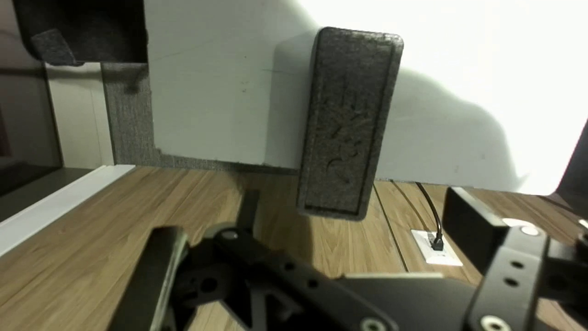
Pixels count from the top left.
Question: How far off is the point at 19,262 from the point at 107,91, in metres? Roughly is fine.
Answer: 0.73

Question: Give me the range from the camera to the point at 107,91. Measure in metres. Roughly is fine.
Answer: 1.28

Question: How far is the point at 356,22 away from the point at 407,281, in metres? Roughly is fine.
Answer: 0.17

Question: Depth to the point at 407,281, please. Measure in metres. Roughly is fine.
Answer: 0.10

